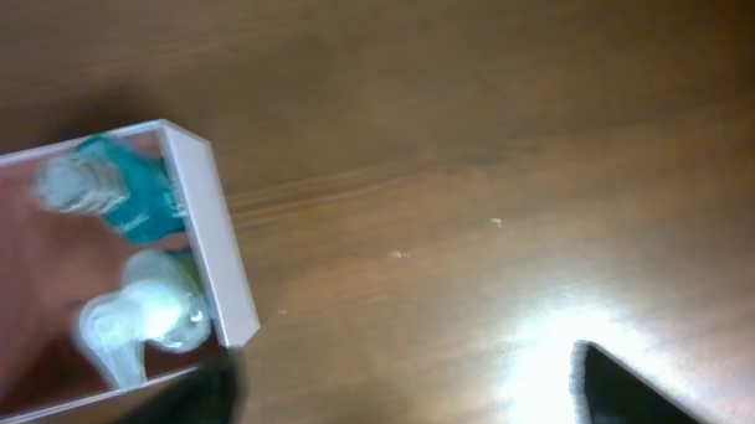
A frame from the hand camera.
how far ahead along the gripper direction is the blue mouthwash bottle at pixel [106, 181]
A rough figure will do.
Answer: 0.15 m
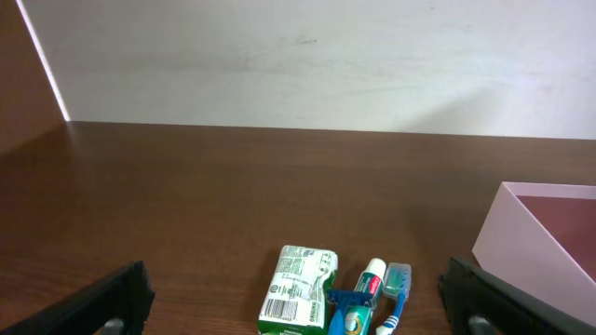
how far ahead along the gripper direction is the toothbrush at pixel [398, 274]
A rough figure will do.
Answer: 0.14 m
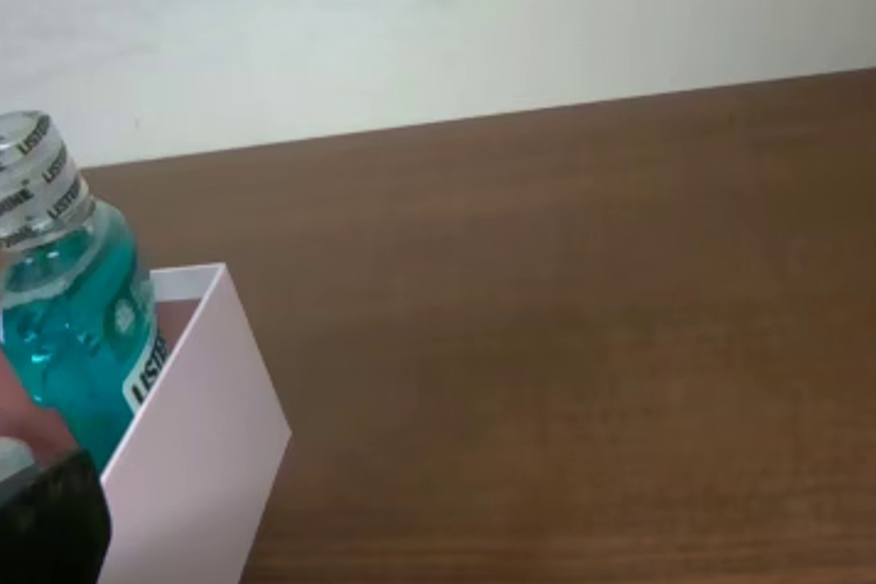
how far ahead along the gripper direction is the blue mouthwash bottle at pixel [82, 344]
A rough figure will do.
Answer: 0.12 m
